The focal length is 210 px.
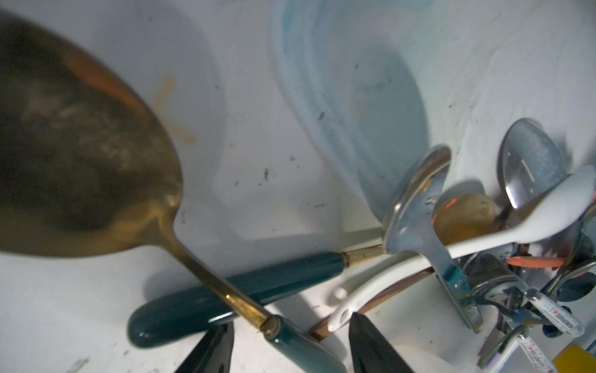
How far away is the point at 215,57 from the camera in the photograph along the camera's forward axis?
60mm

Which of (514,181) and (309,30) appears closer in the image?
(309,30)

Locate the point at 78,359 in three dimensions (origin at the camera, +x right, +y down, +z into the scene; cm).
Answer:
(-7.9, 5.7, 7.6)

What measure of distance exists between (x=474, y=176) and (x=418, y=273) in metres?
0.062

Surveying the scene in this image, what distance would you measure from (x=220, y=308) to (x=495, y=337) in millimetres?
272

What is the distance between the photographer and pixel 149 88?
5.7 cm

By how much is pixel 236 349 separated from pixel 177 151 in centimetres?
9.1

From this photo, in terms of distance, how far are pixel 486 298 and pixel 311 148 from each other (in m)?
0.170

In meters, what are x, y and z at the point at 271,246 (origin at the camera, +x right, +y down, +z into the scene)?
(-0.009, 0.021, 0.089)

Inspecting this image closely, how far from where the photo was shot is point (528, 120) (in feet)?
0.386

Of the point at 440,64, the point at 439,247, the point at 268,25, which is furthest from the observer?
the point at 439,247

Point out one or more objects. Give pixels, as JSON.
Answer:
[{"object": "gold spoon", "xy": [291, 336]}]

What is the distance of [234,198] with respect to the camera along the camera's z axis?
7.6 cm

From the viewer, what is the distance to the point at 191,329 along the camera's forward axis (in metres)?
0.078

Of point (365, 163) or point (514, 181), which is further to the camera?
point (514, 181)

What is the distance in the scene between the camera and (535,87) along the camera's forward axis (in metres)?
0.111

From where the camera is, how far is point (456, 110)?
98mm

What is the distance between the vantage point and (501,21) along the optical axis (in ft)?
0.293
